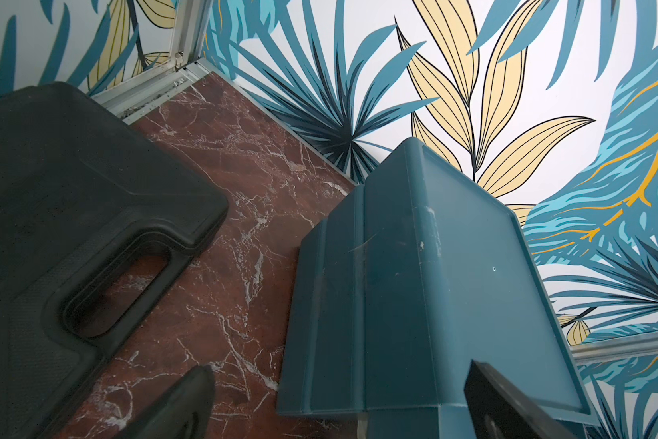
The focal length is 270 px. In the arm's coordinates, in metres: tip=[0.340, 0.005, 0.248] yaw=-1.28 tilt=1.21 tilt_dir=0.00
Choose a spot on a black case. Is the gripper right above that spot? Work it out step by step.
Black case: at (75, 198)
Going straight down, the gripper lands at: (183, 413)
Gap right in the image ~ -0.136 m
Gap up in the image ~ 0.126 m
Image right, in the arm's axes = (cos(yaw), sin(yaw)) = (cos(-1.28), sin(-1.28)) = (0.287, -0.958)
Image up, in the arm's axes = (-sin(yaw), cos(yaw)) = (0.958, 0.287)
Move = gap right * image right + gap up * image up = -0.136 * (0.287, -0.958) + 0.126 * (0.958, 0.287) = (0.082, 0.166) m
New position = tip + move = (0.340, 0.005) + (0.082, 0.166) = (0.422, 0.171) m
Length of the move = sqrt(0.082**2 + 0.166**2) = 0.185 m
Lined up (within 0.02 m)? 0.185 >= 0.02, so no
